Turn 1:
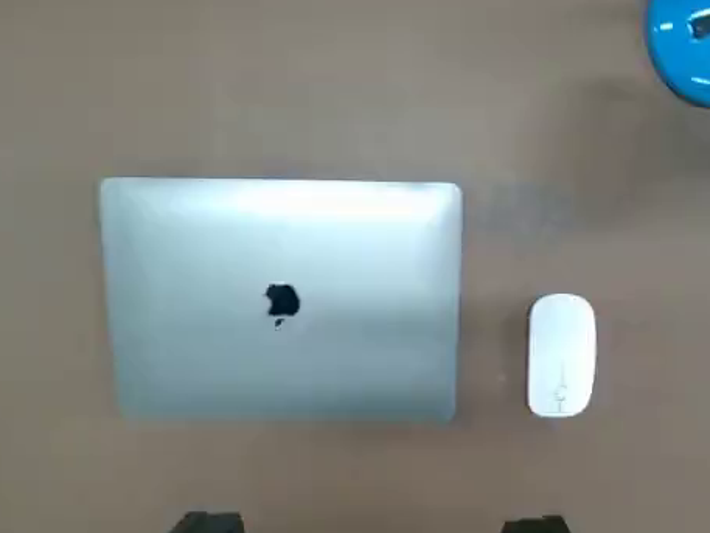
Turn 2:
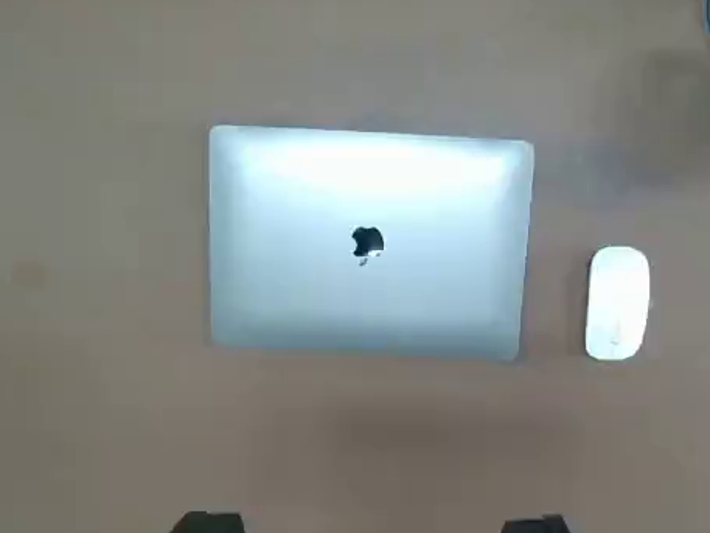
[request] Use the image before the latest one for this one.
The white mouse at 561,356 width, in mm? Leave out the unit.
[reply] 62
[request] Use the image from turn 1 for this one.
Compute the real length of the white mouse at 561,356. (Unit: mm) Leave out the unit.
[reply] 111
